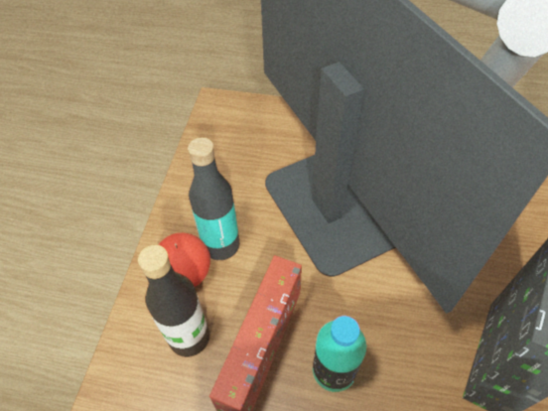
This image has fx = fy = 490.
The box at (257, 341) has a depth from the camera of 59.1 centimetres.
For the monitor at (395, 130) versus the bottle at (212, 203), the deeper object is the bottle.
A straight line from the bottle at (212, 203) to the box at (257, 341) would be 18.4 centimetres long.
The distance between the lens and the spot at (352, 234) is 76.9 centimetres.
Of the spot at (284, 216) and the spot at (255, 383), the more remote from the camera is the spot at (284, 216).
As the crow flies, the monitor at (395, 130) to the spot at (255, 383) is 33.9 centimetres.
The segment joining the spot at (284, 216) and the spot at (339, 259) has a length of 11.5 centimetres.
